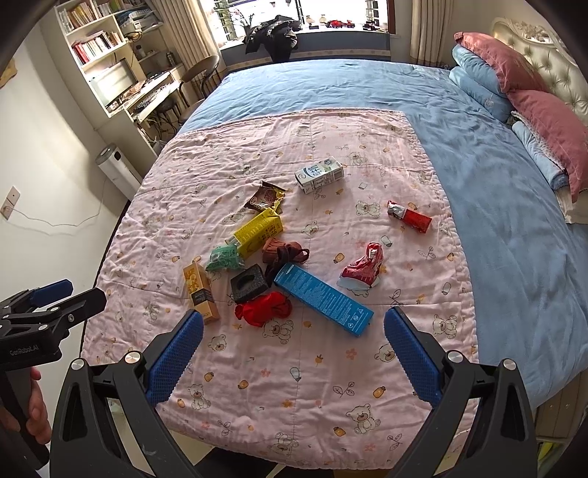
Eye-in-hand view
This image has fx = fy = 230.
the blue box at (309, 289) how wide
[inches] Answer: About 1.8 inches across.
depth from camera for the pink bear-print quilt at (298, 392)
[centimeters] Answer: Estimated at 33.0 centimeters.
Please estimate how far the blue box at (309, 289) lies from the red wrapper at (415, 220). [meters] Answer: About 0.268 meters apart.
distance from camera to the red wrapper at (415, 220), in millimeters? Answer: The camera is 422 millimeters from the red wrapper at (415, 220).
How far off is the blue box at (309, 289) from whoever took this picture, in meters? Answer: Depth: 0.373 meters.
